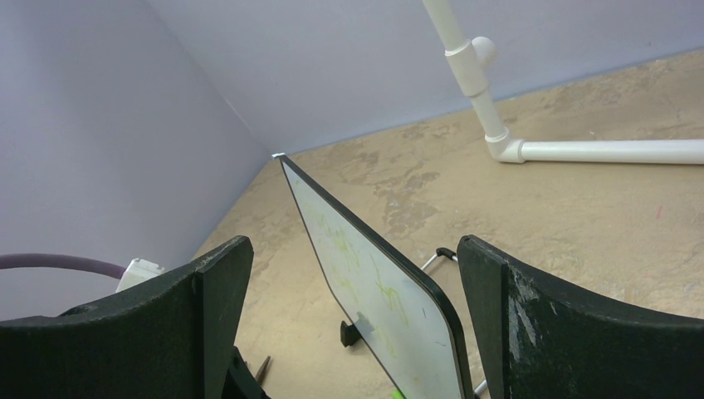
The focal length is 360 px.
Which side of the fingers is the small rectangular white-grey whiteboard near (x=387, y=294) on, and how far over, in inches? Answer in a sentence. My estimate is 0.8 in to the right.
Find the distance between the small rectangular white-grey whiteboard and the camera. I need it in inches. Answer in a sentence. Its depth is about 9.3 in.
